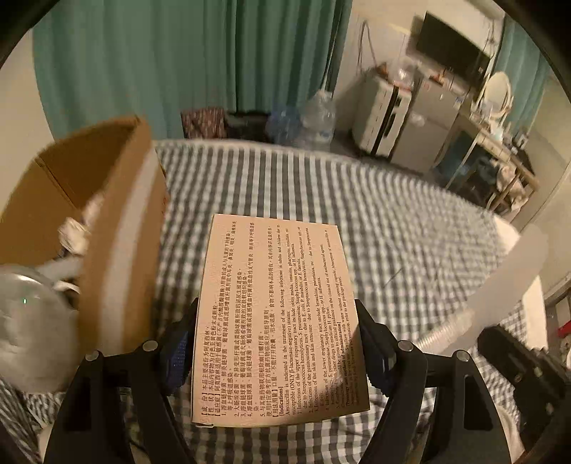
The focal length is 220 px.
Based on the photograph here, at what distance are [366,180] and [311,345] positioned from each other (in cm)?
33.8

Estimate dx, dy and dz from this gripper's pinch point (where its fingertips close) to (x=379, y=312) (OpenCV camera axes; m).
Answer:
(0.122, 0.049, 0.105)

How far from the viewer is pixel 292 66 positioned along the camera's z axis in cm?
131.9

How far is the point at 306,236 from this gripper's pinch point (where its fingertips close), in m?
0.042

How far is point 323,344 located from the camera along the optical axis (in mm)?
92

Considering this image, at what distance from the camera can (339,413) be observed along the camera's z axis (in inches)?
2.85

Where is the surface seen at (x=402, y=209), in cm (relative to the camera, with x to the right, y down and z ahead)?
(21.3, -5.7, 33.0)

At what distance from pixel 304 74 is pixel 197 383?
1.902 meters

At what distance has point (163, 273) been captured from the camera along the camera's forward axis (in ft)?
0.772

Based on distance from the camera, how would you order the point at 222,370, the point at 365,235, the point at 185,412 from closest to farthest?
the point at 222,370 < the point at 185,412 < the point at 365,235

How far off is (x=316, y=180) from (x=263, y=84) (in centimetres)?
164.1

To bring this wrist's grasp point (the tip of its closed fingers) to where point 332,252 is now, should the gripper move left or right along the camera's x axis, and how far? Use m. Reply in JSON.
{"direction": "right", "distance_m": 0.032}

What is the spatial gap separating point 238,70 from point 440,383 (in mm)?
1959

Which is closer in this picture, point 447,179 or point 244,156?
point 244,156

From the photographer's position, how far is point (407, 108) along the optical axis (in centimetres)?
108.5

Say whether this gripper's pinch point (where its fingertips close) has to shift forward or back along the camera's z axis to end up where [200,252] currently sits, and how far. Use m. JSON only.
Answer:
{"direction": "forward", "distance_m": 0.125}

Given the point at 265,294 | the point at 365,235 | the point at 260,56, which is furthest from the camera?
the point at 260,56

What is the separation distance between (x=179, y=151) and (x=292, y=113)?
1240 millimetres

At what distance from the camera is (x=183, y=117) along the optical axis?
1113mm

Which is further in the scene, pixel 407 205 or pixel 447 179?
pixel 447 179

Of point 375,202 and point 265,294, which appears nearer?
point 265,294

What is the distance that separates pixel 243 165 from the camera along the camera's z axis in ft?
1.121

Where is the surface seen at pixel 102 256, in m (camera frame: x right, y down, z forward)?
(-0.135, 0.011, 0.130)

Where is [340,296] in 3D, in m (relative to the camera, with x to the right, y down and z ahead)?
(0.033, 0.028, 0.110)

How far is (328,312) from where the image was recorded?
0.103 metres

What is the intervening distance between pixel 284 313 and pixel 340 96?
6.088ft

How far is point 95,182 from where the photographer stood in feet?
0.795
